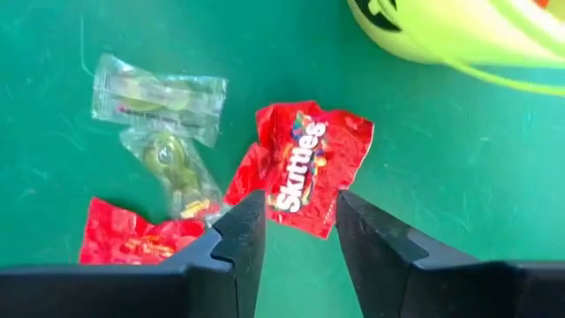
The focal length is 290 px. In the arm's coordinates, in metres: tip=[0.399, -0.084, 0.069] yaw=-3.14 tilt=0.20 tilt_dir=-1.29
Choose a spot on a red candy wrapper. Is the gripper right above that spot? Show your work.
Red candy wrapper: pixel (301, 164)
Spot straight below the gripper: (303, 170)
Gap right in the image ≈ -0.002 m
Gap up in the image ≈ 0.003 m
Image right, in the arm's axes = (cos(yaw), sin(yaw)) = (cos(-3.14), sin(-3.14)) = (-1.000, -0.002)
Image up, in the arm's axes = (-sin(yaw), cos(yaw)) = (0.002, -1.000)
Move = gap right × image right + gap up × image up = -0.002 × (-1.000, -0.002) + 0.003 × (0.002, -1.000) = (0.002, -0.003) m
Target = tip + move = (0.399, -0.084) + (0.002, -0.003) = (0.401, -0.087) m
Length of the move = √(0.002² + (-0.003)²) = 0.004 m
Lined up (within 0.02 m)? 0.004 < 0.02, so yes
